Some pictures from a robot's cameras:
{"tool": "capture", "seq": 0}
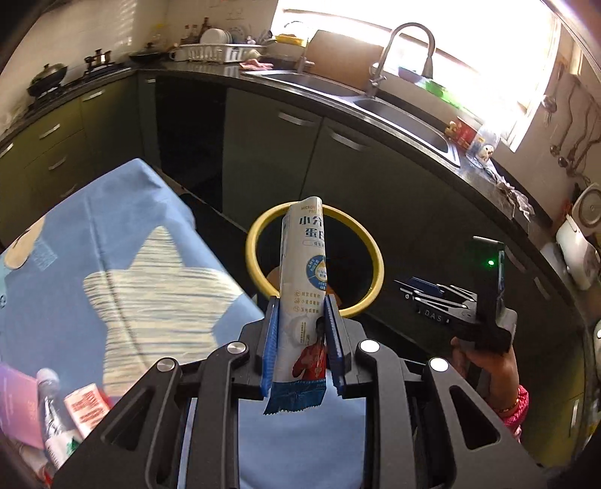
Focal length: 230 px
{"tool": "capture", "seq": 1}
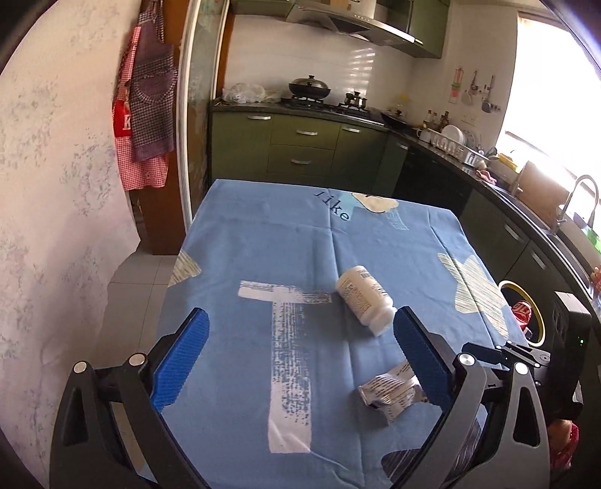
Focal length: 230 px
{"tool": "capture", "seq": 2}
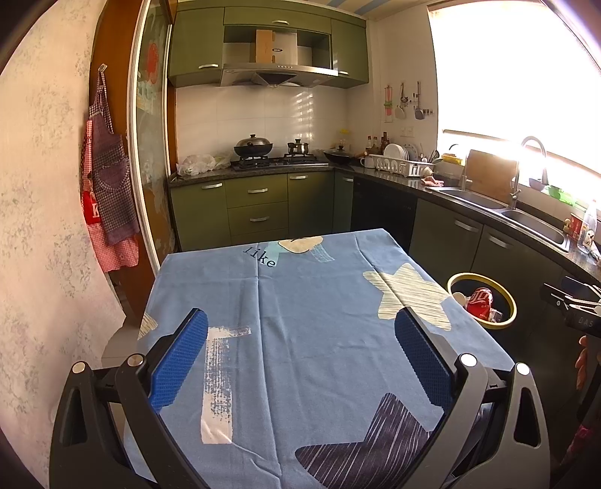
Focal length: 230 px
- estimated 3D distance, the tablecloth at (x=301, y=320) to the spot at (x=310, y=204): 152 cm
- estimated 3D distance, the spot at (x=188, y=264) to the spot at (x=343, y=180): 142 cm
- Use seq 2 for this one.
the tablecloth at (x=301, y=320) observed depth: 38 cm
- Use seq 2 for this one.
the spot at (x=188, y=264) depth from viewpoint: 51 cm
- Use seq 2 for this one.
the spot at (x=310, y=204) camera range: 183 cm
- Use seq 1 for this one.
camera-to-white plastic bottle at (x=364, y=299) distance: 25 cm
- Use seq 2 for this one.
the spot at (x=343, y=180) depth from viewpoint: 167 cm
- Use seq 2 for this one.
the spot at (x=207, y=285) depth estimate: 46 cm
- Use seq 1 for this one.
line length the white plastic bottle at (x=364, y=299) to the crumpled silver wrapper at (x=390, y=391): 11 cm
